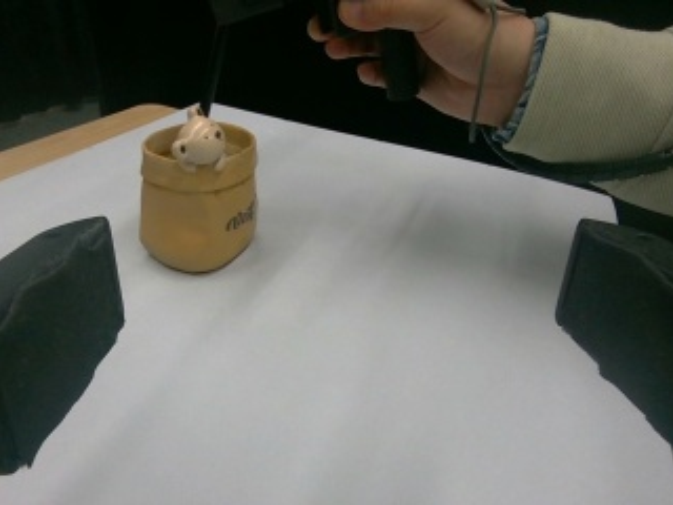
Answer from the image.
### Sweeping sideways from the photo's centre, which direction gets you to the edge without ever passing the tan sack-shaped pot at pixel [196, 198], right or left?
right

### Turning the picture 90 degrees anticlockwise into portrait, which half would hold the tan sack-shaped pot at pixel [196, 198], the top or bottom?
bottom

